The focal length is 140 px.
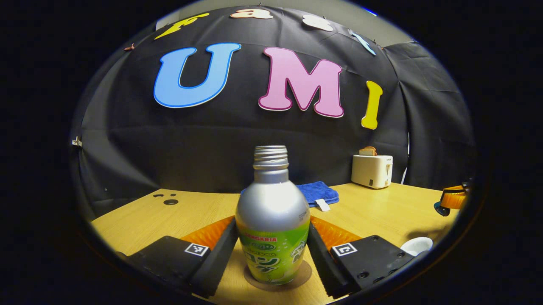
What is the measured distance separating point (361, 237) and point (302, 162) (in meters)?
0.35

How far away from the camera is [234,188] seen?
45.0cm

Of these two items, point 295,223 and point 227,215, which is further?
point 227,215

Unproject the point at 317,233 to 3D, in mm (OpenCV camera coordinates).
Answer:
(40, 77, 94)

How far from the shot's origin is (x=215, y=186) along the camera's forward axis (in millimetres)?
434

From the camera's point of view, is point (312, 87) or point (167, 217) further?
point (312, 87)

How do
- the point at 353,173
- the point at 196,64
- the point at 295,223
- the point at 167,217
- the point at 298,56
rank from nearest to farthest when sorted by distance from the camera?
the point at 295,223, the point at 167,217, the point at 196,64, the point at 298,56, the point at 353,173

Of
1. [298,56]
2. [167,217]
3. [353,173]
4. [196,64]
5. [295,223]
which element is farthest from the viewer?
[353,173]

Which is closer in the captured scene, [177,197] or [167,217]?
[167,217]

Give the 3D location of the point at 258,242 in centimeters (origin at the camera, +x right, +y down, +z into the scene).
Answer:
(-0.9, 7.4, 8.0)

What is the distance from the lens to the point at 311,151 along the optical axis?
0.48 meters

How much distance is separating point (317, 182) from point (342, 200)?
0.495 feet

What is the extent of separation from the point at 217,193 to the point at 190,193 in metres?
0.10

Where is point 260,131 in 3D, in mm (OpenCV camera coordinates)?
(-31, -81, 408)

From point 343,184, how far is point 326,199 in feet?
0.92

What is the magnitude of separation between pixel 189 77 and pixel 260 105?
252 mm

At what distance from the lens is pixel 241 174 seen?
438mm

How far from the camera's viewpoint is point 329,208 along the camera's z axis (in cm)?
32.9

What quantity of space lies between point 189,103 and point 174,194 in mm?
357

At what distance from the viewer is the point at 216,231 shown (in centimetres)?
9.6

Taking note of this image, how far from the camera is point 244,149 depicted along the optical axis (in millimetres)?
414

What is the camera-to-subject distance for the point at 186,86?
300mm

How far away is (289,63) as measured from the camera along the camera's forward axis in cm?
35.1
